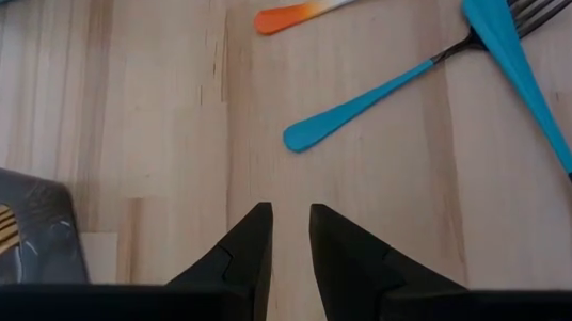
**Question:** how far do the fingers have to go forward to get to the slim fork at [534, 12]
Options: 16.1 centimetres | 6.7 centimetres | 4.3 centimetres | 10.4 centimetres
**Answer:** 10.4 centimetres

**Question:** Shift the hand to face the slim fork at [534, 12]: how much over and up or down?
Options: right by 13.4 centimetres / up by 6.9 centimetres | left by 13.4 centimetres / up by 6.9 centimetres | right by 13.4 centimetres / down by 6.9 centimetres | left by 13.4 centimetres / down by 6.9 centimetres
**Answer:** right by 13.4 centimetres / up by 6.9 centimetres

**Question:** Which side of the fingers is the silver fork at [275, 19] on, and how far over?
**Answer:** left by 0.3 centimetres

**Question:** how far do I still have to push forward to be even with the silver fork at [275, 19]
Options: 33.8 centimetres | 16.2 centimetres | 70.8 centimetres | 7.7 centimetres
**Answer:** 16.2 centimetres

